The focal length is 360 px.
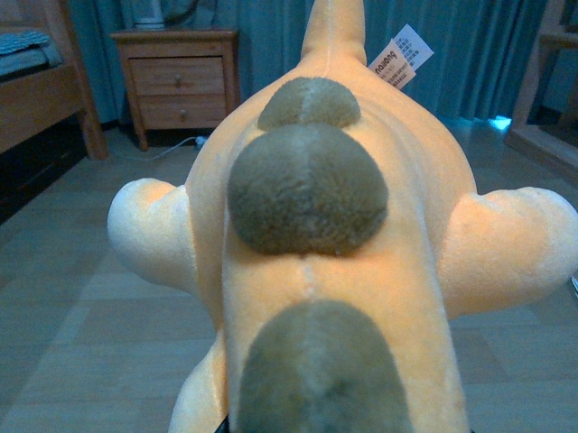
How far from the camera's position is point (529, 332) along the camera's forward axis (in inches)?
29.79

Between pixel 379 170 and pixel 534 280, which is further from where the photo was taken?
pixel 534 280

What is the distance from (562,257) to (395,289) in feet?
0.27

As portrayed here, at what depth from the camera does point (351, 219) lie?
67 millimetres

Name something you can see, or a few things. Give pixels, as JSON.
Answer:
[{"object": "white tag", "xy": [400, 55]}]

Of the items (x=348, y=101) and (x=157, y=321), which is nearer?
(x=348, y=101)

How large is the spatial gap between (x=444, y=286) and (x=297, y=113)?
8.1 cm

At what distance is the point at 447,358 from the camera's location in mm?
73

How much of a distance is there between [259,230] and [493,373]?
2.563 feet

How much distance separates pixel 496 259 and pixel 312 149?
0.09 metres

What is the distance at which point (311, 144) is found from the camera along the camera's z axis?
68mm

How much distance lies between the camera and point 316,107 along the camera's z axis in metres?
0.08

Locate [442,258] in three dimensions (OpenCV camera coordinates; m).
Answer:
(0.051, 0.013, 0.119)

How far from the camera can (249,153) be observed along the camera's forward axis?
71mm

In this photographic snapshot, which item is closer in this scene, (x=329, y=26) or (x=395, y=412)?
(x=395, y=412)

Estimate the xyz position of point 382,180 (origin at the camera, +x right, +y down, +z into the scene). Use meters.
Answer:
(0.019, -0.008, 0.073)

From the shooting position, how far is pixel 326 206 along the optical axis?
0.07 m

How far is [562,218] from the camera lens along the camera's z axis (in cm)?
12.2
